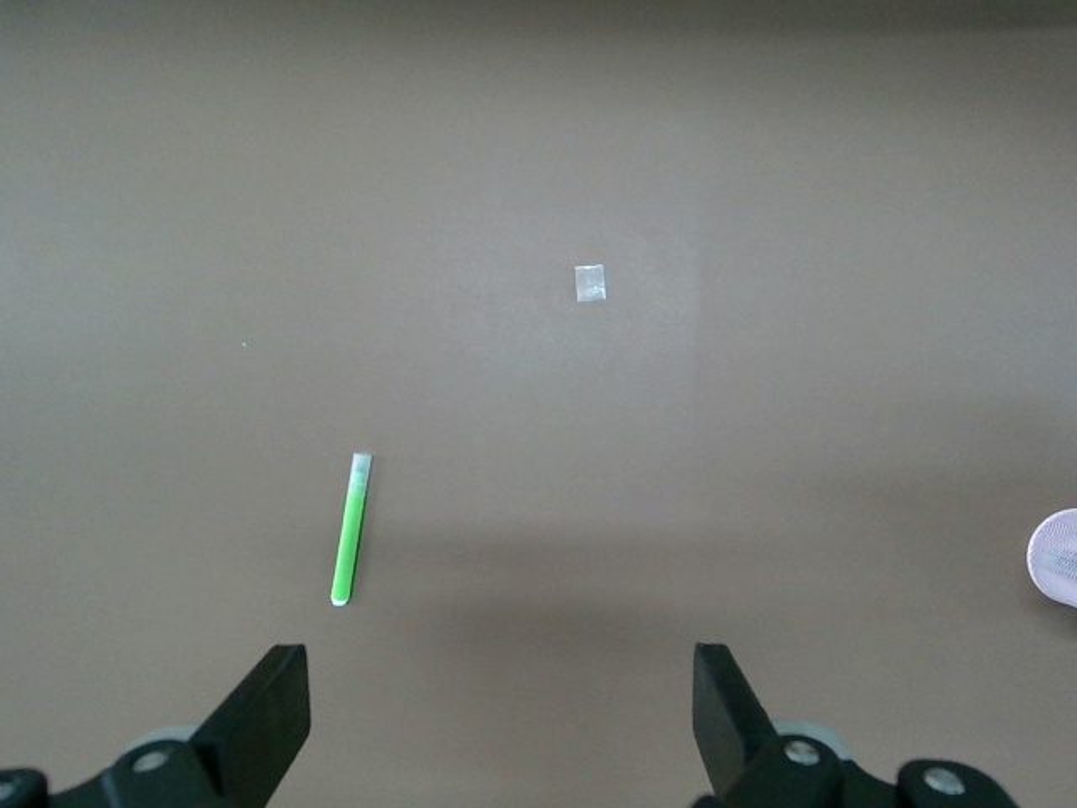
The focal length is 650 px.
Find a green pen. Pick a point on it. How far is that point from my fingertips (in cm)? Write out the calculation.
Where the fingertips would meet: at (502, 658), depth ~ 16.4 cm
Green pen: at (360, 462), depth ~ 55.9 cm
Forward = object depth - fingertip depth = 55.9 - 16.4 = 39.5 cm
Right of the fingertips ~ -14.6 cm
Down from the fingertips ~ -1.9 cm
Straight-line distance = sqrt(forward**2 + right**2 + down**2) = sqrt(39.5**2 + (-14.6)**2 + (-1.9)**2) = 42.2 cm
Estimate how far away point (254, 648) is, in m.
0.568
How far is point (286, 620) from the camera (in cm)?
56.6
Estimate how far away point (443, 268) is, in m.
0.556
